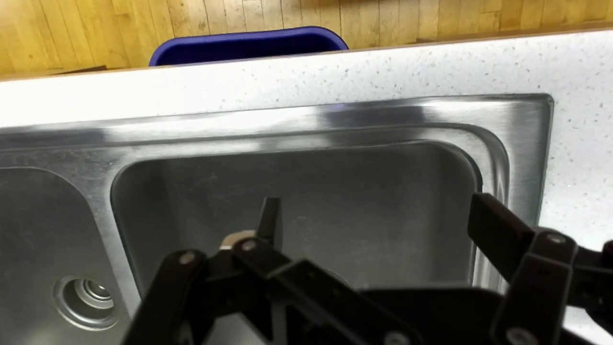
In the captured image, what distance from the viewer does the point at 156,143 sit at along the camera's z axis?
31.9 centimetres

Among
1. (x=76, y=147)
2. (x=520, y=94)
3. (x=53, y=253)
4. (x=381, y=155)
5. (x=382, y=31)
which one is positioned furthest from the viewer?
(x=382, y=31)

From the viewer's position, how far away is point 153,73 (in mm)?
295

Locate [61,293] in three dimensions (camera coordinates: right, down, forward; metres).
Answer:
(-0.413, 0.206, 0.580)

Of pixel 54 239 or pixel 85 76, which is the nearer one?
pixel 85 76

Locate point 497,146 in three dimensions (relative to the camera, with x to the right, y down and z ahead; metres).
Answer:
(0.157, -0.019, 0.293)

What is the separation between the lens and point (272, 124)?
301mm

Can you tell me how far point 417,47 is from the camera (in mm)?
272

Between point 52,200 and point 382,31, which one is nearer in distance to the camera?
point 52,200

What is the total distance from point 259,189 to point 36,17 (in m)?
1.20

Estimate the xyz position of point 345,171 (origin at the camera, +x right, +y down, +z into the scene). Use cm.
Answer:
(4.6, 0.4, 45.1)

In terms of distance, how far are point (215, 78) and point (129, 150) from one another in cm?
11.1

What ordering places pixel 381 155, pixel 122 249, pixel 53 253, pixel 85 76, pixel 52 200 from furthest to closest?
1. pixel 53 253
2. pixel 52 200
3. pixel 381 155
4. pixel 122 249
5. pixel 85 76

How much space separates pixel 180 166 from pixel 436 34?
914 mm

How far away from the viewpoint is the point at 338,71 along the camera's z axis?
283 mm

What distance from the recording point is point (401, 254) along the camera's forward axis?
49.2cm

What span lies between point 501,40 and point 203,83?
23.9 centimetres

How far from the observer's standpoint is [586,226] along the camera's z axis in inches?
12.48

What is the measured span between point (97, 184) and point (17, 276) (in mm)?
383

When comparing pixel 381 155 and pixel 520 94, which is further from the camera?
pixel 381 155

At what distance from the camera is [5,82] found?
1.014 feet

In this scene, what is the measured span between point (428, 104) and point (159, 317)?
25.6 centimetres

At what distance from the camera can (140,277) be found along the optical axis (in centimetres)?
39.3
